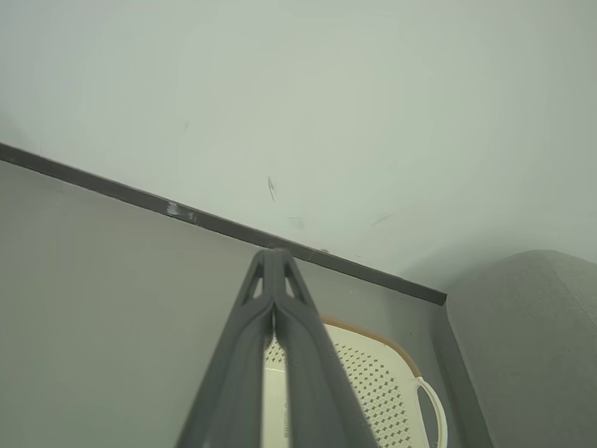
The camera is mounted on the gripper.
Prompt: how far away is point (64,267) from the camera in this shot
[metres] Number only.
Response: 0.525

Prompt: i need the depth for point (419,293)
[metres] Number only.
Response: 0.849

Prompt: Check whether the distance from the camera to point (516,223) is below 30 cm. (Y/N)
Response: N.

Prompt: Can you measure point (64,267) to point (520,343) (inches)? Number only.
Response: 31.9

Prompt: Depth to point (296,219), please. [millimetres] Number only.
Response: 716

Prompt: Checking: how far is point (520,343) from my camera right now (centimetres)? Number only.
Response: 51.6

